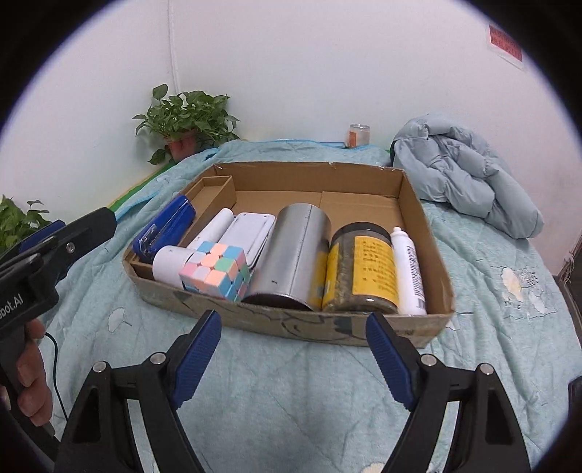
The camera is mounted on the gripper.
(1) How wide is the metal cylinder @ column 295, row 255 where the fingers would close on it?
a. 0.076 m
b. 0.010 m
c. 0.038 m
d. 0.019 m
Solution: a
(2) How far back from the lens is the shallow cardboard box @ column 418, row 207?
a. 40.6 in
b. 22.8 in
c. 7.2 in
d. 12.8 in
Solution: d
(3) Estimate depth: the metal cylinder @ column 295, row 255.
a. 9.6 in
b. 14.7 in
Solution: a
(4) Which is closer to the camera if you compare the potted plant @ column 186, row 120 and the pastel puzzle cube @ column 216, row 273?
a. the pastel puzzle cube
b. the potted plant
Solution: a
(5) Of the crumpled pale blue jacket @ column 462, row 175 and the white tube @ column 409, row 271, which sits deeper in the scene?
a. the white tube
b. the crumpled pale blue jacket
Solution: b
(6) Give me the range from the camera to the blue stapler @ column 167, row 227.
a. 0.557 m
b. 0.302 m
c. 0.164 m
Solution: b
